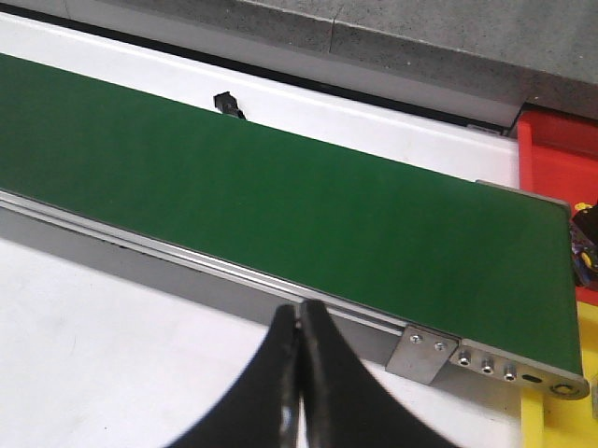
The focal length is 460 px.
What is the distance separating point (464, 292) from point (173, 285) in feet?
0.716

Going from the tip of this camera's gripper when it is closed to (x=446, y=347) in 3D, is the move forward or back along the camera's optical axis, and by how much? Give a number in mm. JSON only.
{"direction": "forward", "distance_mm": 181}

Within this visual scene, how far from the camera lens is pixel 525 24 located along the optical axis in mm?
526

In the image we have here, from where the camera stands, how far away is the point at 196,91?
1.822 ft

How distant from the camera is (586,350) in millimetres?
367

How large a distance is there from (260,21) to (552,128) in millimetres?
346

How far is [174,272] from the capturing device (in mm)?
358

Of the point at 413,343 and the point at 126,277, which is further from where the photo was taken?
the point at 126,277

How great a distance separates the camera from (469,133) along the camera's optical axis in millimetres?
540

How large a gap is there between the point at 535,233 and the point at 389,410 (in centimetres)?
33.2

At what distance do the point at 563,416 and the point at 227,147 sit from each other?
325 millimetres

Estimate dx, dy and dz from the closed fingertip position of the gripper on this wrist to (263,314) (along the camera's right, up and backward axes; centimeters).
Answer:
(-2.8, -4.6, -23.9)

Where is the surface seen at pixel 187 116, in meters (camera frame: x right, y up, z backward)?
(-0.097, 0.086, -0.411)

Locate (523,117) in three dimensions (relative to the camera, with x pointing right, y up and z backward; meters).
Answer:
(0.252, 0.106, -0.513)

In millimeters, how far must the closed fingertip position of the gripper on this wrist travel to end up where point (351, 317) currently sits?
202

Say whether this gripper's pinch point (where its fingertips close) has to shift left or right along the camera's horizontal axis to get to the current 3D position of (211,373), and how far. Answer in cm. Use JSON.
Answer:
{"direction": "left", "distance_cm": 6.4}

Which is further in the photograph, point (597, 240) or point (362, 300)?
point (597, 240)

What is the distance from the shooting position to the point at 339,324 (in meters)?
0.326

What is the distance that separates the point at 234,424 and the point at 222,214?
28.0cm

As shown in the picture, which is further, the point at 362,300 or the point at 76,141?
the point at 76,141

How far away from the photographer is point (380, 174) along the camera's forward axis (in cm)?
38.3

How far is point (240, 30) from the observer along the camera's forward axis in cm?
53.7

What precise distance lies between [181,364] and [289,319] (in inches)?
10.36

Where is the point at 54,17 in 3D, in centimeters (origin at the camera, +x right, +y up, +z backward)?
(-32.8, 26.6, -63.0)

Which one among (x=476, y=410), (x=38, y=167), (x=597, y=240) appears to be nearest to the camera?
(x=476, y=410)

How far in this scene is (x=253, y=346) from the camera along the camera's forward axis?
0.349 m

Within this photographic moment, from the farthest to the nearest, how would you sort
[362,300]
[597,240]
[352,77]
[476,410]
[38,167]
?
[352,77] → [597,240] → [38,167] → [476,410] → [362,300]
